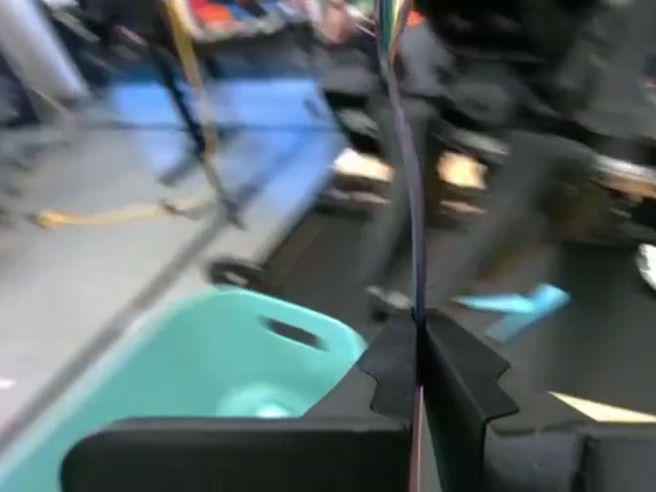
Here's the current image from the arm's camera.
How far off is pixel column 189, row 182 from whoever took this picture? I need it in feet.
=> About 9.0 ft
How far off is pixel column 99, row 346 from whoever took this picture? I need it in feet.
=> About 6.0 ft
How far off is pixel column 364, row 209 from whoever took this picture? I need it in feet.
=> About 2.0 ft
